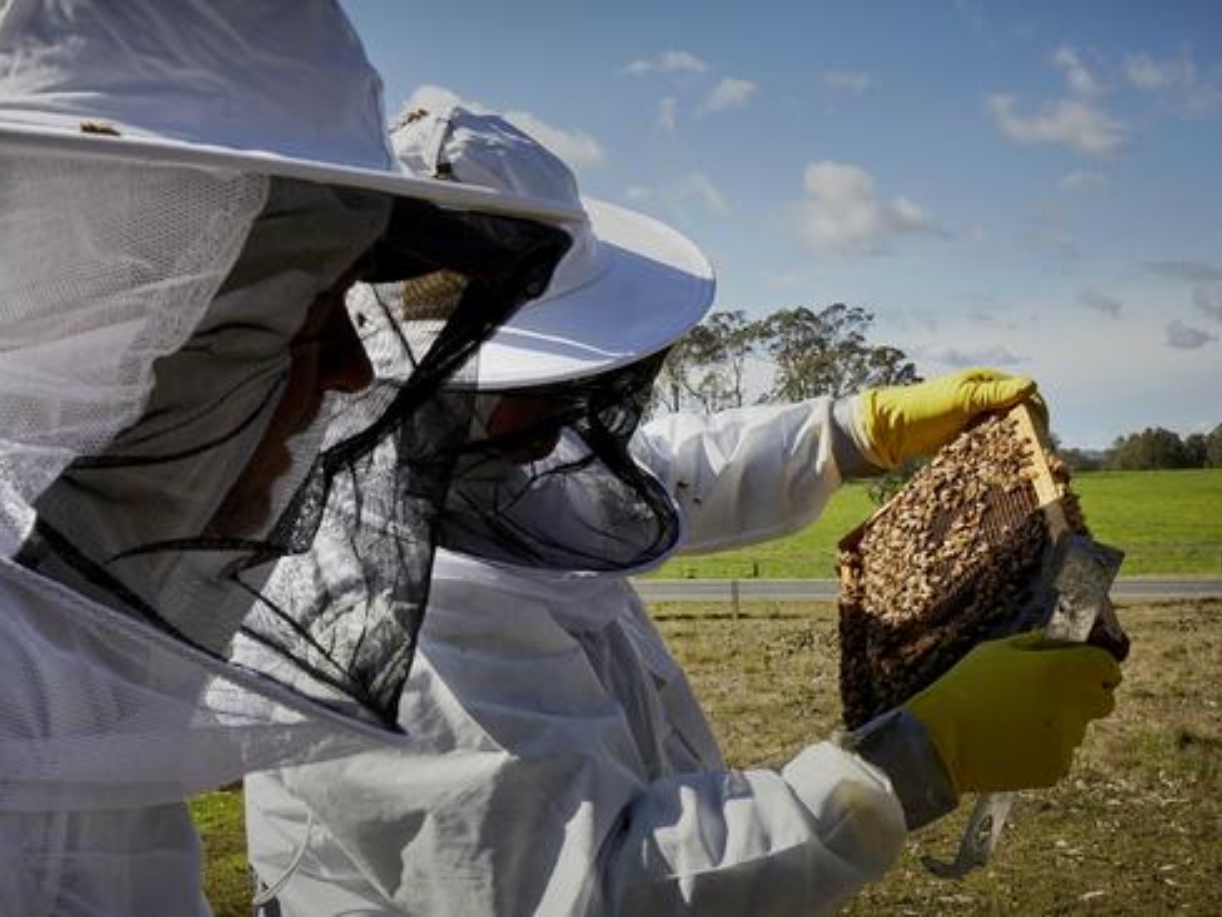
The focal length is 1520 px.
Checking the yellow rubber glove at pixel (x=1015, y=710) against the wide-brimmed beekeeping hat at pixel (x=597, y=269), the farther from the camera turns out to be the wide-brimmed beekeeping hat.
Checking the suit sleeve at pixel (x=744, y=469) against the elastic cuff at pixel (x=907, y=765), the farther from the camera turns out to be the suit sleeve.
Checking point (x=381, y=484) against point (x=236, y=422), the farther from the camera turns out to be point (x=381, y=484).
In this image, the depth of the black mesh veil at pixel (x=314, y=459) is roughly 1024 millimetres.
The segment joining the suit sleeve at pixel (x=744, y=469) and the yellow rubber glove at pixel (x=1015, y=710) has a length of 575 millimetres.
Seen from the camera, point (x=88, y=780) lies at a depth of 827 millimetres.
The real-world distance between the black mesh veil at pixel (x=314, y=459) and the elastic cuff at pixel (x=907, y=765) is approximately 558 millimetres.
